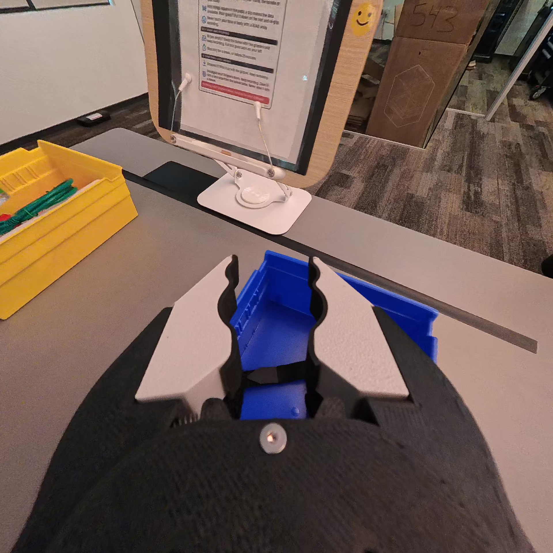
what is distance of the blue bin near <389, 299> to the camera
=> 272 mm.
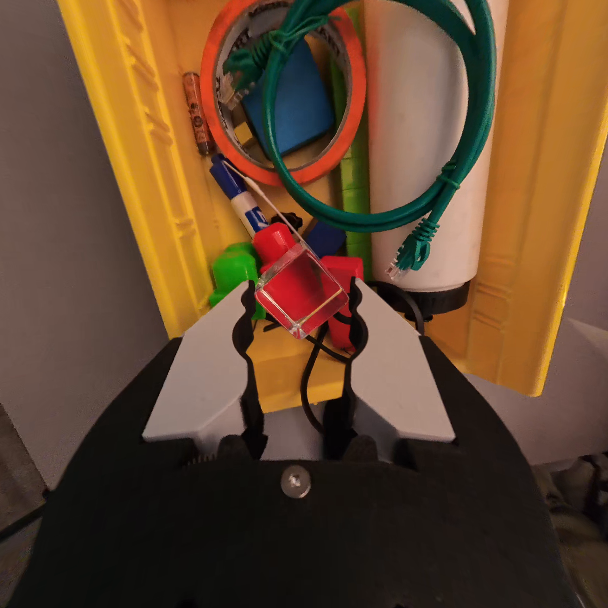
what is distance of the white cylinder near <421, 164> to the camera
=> 144 mm.
